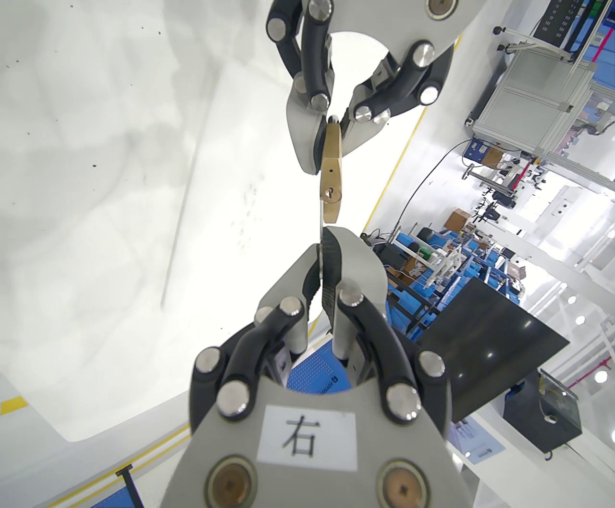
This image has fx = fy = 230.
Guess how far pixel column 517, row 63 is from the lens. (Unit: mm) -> 2302
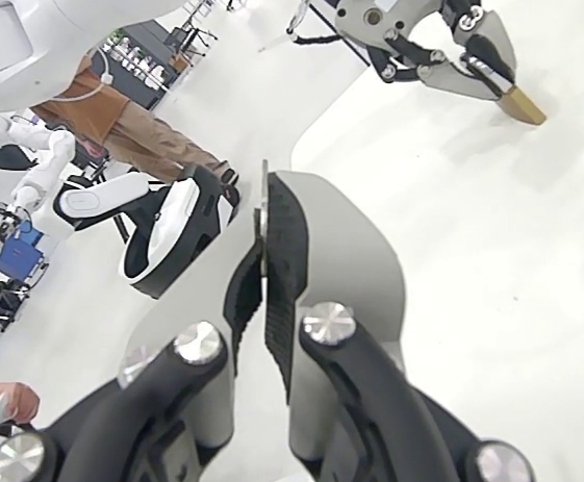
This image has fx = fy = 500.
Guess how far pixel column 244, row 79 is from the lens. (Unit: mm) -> 4146
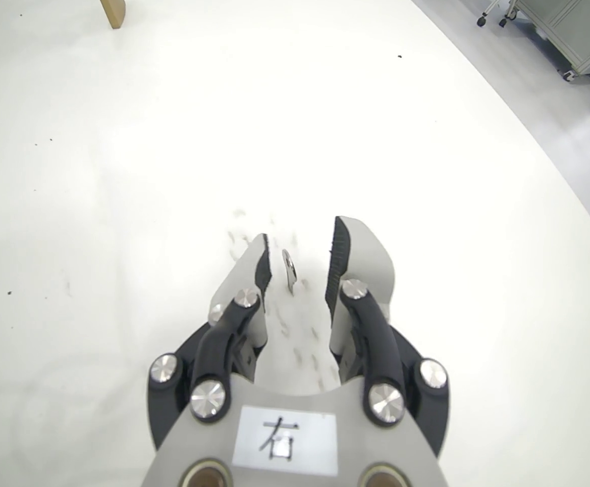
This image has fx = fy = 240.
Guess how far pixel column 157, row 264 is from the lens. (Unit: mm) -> 141
